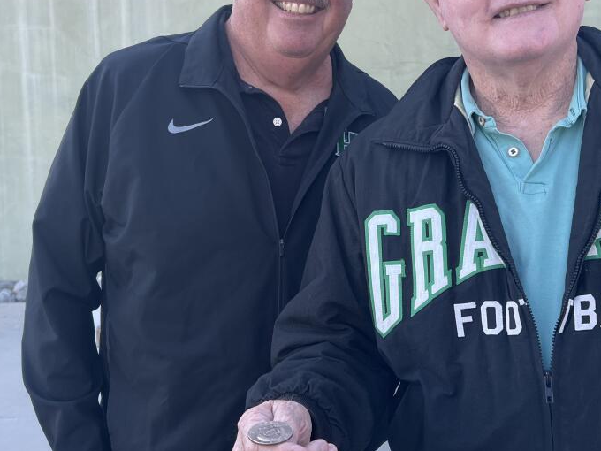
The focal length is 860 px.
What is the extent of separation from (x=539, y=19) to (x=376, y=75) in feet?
23.1

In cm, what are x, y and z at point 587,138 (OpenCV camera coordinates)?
(56, -17, 166)

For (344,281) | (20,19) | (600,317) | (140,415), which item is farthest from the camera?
(20,19)

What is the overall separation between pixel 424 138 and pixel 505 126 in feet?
0.62

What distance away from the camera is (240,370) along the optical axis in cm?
213

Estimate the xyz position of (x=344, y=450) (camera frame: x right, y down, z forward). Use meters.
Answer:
(0.09, 0.46, 1.76)

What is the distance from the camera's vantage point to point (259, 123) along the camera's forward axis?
2.27 m

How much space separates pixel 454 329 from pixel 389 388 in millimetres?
302

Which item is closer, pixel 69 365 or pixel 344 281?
pixel 344 281

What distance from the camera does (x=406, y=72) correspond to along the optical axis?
855cm

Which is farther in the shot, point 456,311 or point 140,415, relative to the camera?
point 140,415

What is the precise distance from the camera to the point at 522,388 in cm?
157

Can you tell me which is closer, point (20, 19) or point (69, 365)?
point (69, 365)

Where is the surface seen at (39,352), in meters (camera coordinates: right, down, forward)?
(-0.65, 0.32, 2.23)

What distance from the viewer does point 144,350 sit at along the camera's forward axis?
2163mm

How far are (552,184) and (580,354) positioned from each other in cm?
35

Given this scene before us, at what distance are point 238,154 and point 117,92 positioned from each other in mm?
358

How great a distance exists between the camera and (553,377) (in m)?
1.56

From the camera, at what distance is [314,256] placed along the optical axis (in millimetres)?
1930

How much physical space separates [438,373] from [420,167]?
424mm

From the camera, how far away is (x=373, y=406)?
6.00 feet

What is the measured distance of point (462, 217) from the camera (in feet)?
5.61

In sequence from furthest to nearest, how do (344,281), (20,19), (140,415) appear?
1. (20,19)
2. (140,415)
3. (344,281)
